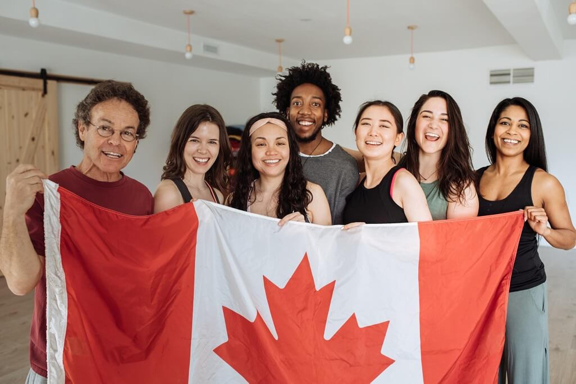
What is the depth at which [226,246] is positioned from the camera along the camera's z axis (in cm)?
179

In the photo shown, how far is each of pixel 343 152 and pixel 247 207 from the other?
24.2 inches

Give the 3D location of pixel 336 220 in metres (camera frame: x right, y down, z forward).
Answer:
(0.23, 0.14, 2.18)

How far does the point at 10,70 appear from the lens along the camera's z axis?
5250mm

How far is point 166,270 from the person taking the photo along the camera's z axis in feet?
5.66

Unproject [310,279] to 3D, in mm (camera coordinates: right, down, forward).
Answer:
(84, 332, 1751)

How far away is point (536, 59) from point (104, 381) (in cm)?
717

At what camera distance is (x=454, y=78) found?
24.6 ft

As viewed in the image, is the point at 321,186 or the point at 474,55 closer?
the point at 321,186

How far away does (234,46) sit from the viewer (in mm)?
7305

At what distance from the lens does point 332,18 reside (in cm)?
550

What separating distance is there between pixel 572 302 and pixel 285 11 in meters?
4.20

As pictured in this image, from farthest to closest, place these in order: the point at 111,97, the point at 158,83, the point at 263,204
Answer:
the point at 158,83 → the point at 263,204 → the point at 111,97

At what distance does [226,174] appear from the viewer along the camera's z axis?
231cm

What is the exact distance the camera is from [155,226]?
68.1 inches

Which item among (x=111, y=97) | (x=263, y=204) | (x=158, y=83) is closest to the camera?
(x=111, y=97)

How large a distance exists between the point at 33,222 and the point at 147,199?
0.45m

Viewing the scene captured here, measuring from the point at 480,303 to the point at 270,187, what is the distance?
97cm

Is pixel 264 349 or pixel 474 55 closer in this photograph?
pixel 264 349

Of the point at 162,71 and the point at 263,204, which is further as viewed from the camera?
the point at 162,71

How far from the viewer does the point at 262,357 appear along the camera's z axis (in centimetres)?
172

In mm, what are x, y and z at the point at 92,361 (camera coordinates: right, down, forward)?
(-644, 558, 1522)

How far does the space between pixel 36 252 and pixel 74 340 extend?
308mm
